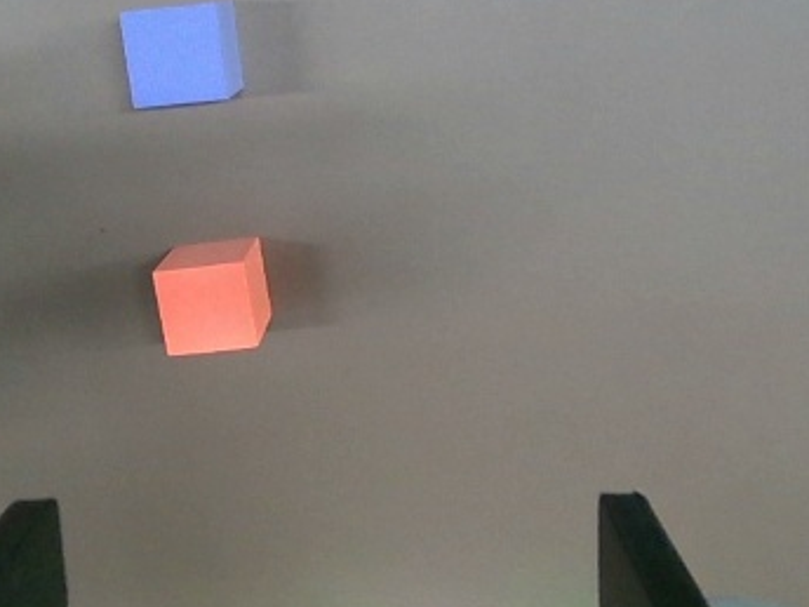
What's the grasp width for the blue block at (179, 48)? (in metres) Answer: 0.069 m
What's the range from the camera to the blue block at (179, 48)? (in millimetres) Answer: 554 mm
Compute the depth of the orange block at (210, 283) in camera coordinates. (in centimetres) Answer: 59.2 cm
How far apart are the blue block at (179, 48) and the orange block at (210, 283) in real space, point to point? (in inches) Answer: 6.0 in
